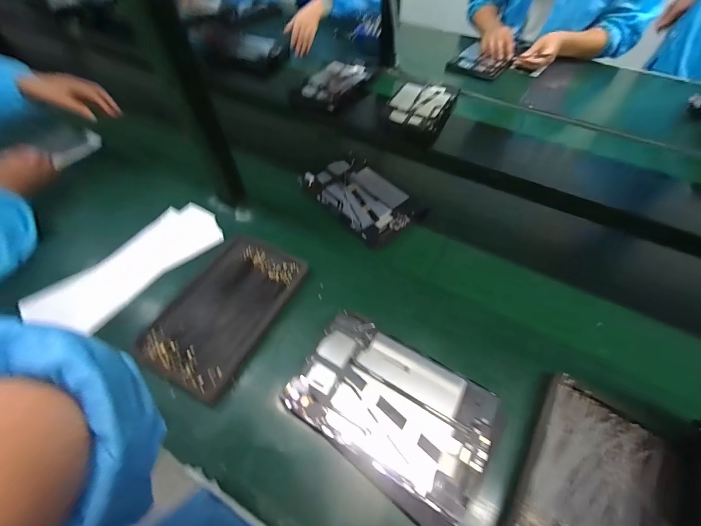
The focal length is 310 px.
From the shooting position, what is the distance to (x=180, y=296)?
0.48 meters

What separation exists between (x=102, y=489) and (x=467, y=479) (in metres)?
0.36

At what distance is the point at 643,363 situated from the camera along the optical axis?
0.42m

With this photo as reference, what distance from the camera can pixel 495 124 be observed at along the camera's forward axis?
4.055ft

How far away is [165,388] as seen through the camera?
38.7 cm

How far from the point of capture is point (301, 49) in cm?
98.7

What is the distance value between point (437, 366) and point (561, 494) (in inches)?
7.16

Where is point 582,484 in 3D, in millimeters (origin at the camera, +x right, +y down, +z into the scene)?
(262, 250, 351)

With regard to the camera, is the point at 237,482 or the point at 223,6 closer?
the point at 237,482

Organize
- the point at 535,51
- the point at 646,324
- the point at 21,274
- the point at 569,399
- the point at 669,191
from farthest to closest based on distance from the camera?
the point at 669,191 → the point at 535,51 → the point at 21,274 → the point at 646,324 → the point at 569,399

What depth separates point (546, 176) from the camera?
1407mm

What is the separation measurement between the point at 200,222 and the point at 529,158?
1.36 meters

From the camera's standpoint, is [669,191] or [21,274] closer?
[21,274]

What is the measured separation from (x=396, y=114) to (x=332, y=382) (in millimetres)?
652

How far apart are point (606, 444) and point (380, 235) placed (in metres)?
0.42

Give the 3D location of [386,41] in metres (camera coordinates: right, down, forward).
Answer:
(0.102, -0.621, 0.871)

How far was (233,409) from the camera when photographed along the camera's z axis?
411mm

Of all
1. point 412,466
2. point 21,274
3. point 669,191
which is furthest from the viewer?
point 669,191

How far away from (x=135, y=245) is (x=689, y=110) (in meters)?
1.34

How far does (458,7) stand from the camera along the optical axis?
1.11 m

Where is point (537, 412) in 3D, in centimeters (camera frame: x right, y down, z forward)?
(23.4, 18.8, 39.0)

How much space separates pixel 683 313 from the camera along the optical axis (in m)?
0.80

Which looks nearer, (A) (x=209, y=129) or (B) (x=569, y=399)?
(B) (x=569, y=399)
